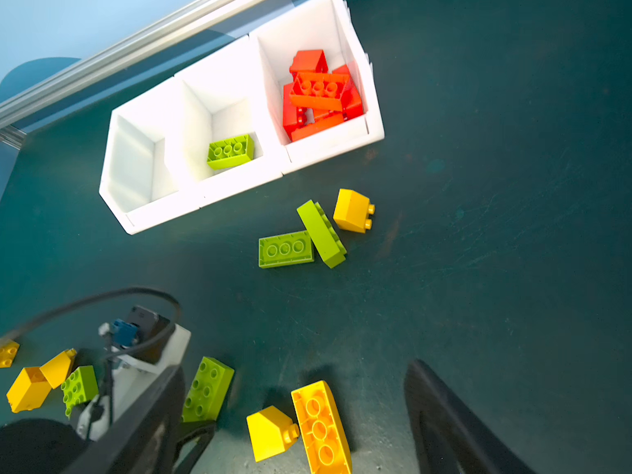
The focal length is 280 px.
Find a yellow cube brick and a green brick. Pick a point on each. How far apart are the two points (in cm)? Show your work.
Yellow cube brick: pixel (354, 208), depth ≈ 28.9 cm
Green brick: pixel (329, 247), depth ≈ 28.0 cm
Difference in the image plane ≈ 4.7 cm
Depth difference = 28.9 − 28.0 = 0.9 cm
Total distance = √(difference in the image plane² + depth difference²) = √(4.7² + 0.9²) = 4.8 cm
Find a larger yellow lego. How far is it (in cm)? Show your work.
Location: (324, 439)
Opposite edges: (301, 438), (342, 427)
Size in the image = √((342 − 301)² + (438 − 427)²) = 42 px
Physical size ≈ 3.7 cm
Distance from the camera = focal length × physical size / size in the image = 280 × 3.7 / 42 = 24.7 cm
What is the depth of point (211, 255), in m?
0.366
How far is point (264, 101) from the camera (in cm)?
31.6
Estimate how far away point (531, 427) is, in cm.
20.6
